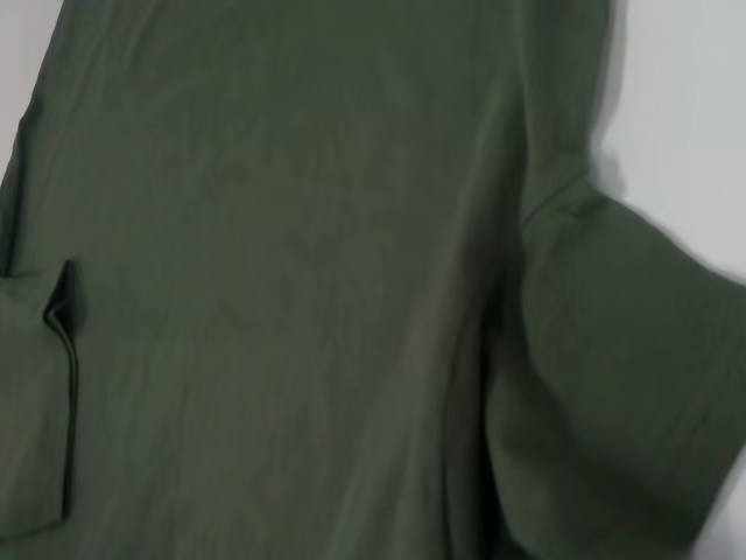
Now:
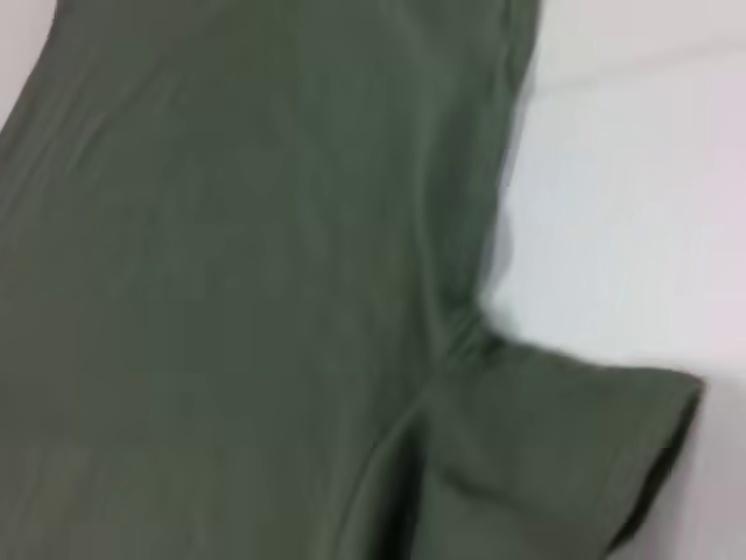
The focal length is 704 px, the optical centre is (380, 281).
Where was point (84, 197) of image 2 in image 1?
[142, 100]
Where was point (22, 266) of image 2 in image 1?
[91, 179]
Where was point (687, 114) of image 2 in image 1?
out of view
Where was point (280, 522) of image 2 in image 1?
[393, 407]
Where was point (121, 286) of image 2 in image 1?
[194, 186]
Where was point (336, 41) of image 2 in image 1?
out of view
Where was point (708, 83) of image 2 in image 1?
out of view
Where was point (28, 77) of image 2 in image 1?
out of view
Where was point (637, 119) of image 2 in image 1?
out of view
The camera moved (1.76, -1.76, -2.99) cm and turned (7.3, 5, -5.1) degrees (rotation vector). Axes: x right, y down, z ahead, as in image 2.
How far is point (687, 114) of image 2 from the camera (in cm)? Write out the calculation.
Match in image 1: out of view, so can't triangulate
Depth ≈ 29.4 cm
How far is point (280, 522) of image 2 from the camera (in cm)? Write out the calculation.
Match in image 1: (393, 407)
Lens distortion: small
Without the rotation = (393, 407) rotated by (-7.3, -5, 5.1) degrees = (315, 501)
Disparity in x = 315 - 280 = 35 px
Pixels from centre = 315 - 380 = -65 px
Depth = (focal length · move right - pixels from centre · move ahead) / disparity = (704 · 1.76 - (-65) · (-2.99)) / 35 = (1239.04 - 194.35) / 35 = 1044.69 / 35 = 29.8 cm
